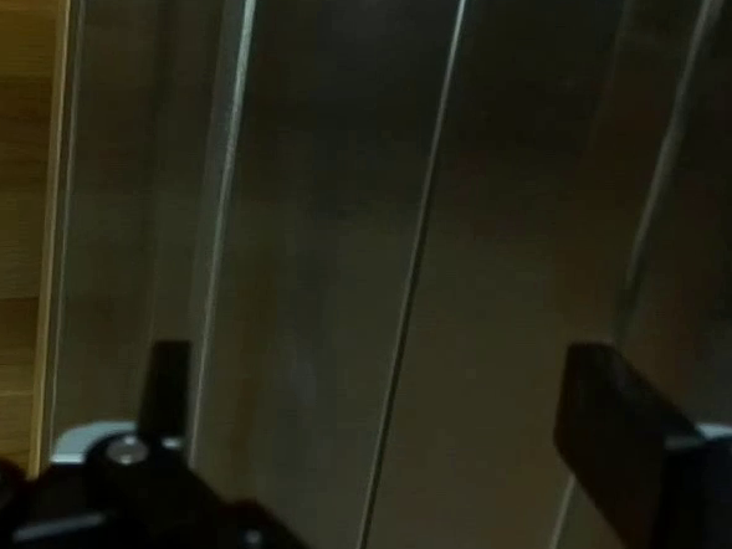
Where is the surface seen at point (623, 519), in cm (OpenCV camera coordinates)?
(3.9, 3.8, 14.8)

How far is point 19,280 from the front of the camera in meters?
0.904

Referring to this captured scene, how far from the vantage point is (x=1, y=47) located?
0.830 metres

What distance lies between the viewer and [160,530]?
96 mm

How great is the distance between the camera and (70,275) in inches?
27.05

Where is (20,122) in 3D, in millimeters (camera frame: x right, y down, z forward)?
(-338, -151, 858)

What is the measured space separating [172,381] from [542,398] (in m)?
0.134

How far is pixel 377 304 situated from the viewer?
32.1 centimetres

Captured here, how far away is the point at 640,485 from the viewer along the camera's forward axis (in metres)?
0.143

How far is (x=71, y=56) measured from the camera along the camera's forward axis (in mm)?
639

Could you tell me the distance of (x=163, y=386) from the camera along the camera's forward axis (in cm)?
14.0

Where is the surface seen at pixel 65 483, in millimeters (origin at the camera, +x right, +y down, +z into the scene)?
(-40, 28, 116)

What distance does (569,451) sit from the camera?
170 millimetres
